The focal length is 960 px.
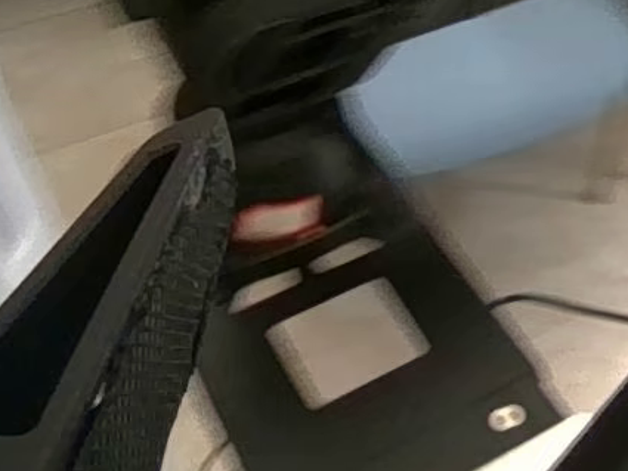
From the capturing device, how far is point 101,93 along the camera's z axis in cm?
182.7

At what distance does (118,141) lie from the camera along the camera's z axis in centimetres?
174.3

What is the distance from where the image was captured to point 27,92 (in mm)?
1813

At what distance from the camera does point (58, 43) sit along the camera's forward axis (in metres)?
1.906
